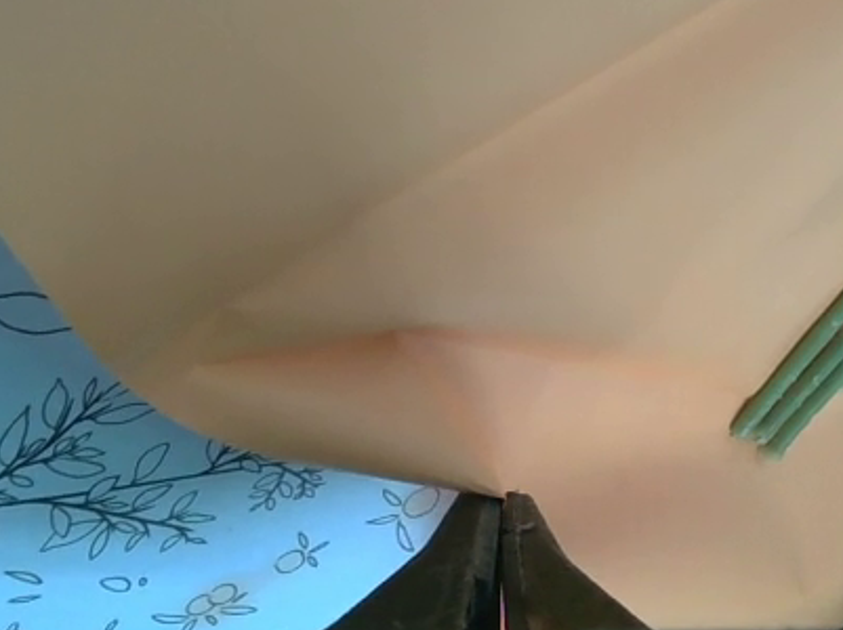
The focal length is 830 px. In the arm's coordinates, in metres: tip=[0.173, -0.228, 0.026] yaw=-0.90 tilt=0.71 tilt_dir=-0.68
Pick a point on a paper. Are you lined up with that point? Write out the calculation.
Paper: at (438, 187)
Spot straight below the gripper: (470, 476)
Gap right in the picture ≈ 0.000 m
Gap up in the picture ≈ 0.058 m
Picture right, in the arm's axes = (cos(yaw), sin(yaw)) = (cos(-0.90), sin(-0.90)) = (0.622, -0.783)
Picture up, in the arm's axes = (-sin(yaw), cos(yaw)) = (0.783, 0.622)
Move = gap right × picture right + gap up × picture up = 0.000 × (0.622, -0.783) + 0.058 × (0.783, 0.622) = (0.045, 0.036) m
New position = tip + move = (0.173, -0.228) + (0.045, 0.036) = (0.218, -0.192) m
Distance to move = √(0.045² + 0.036²) = 0.058 m
Lined up (within 0.02 m)? 0.058 ≥ 0.02, so no
